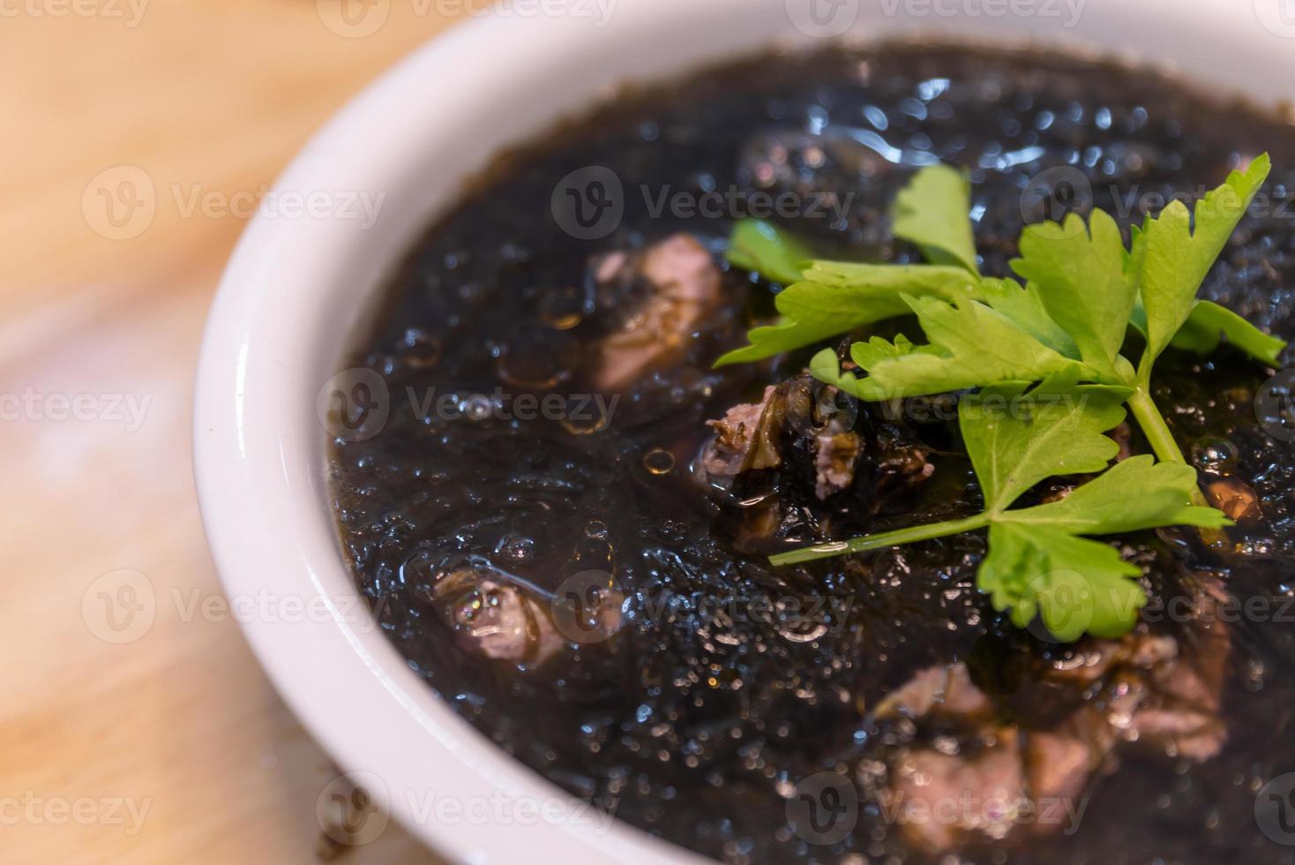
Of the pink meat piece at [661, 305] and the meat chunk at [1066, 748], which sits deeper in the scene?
the pink meat piece

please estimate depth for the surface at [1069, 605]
14.0cm

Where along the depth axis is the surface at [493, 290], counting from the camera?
17.9cm

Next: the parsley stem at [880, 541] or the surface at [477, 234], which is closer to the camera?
the parsley stem at [880, 541]

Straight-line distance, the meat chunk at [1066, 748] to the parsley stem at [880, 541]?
2.4cm

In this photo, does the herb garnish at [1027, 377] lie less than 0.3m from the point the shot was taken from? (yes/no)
yes

